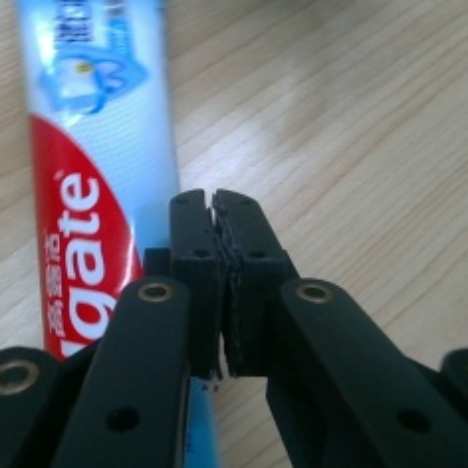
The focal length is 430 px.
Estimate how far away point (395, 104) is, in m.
0.167
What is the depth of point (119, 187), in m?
0.121
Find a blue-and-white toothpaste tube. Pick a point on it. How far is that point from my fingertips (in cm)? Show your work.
Where the fingertips would meet: pixel (220, 241), depth ≈ 11.2 cm
Blue-and-white toothpaste tube: pixel (94, 36), depth ≈ 13.2 cm
Ahead = object depth - fingertip depth = 13.2 - 11.2 = 2.0 cm
Right of the fingertips ≈ -3.7 cm
Down from the fingertips ≈ -6.3 cm
Total distance = √(ahead² + right² + down²) = √(2.0² + (-3.7)² + (-6.3)²) = 7.6 cm
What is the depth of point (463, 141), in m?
0.165
